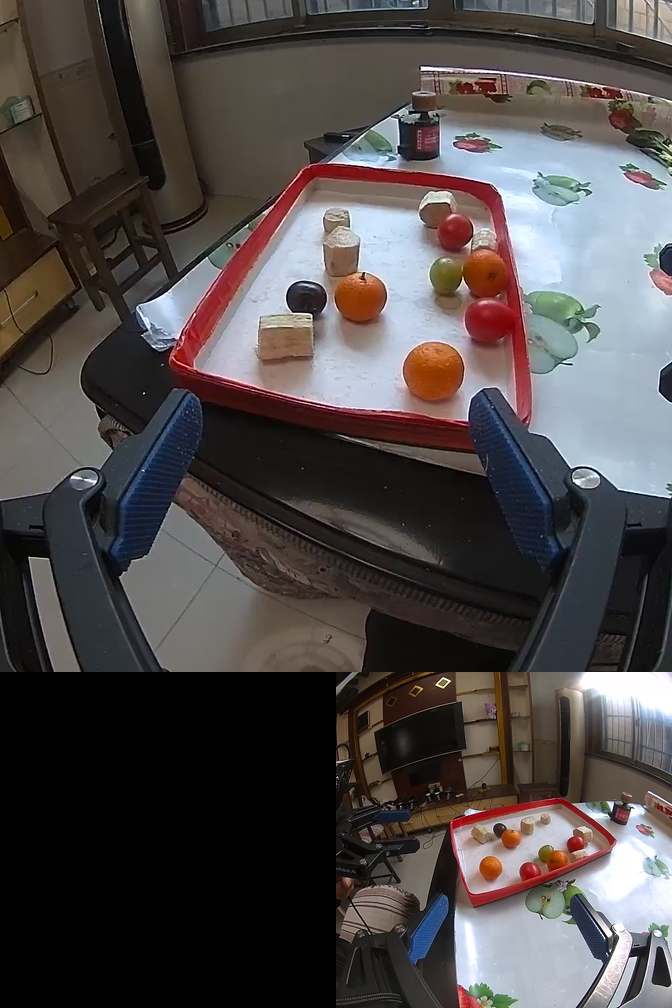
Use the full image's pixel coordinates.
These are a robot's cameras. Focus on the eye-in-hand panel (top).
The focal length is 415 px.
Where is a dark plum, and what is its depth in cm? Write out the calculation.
Location: (305, 298)
Edges: (286, 292), (327, 303)
Apparent span = sqrt((327 - 286)^2 + (303 - 292)^2) = 42 px
Real span: about 2.9 cm
Depth = focal length * real span / apparent span = 415 * 2.9 / 42 = 28.7 cm
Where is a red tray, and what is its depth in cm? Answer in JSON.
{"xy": [523, 371], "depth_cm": 21.8}
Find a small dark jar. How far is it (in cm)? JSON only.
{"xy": [418, 131], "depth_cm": 52.4}
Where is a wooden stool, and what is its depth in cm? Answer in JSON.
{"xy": [97, 198], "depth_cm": 138.6}
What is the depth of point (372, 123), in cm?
169.2
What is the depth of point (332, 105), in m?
1.713
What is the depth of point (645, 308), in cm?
28.0
